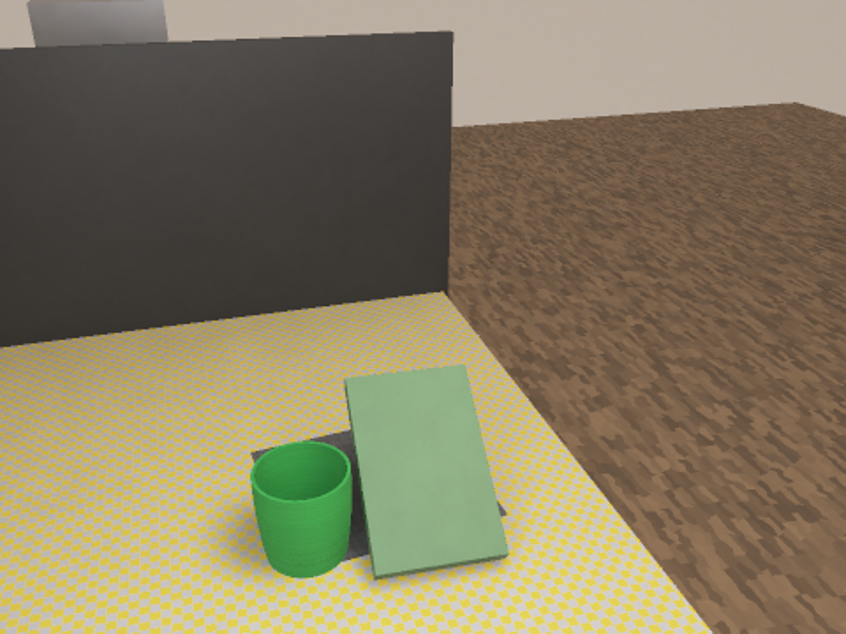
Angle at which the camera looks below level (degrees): 27
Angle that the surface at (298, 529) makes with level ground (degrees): 88
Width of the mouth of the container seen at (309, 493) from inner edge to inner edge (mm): 107
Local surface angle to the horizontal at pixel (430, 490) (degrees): 35
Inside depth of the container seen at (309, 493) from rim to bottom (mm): 116
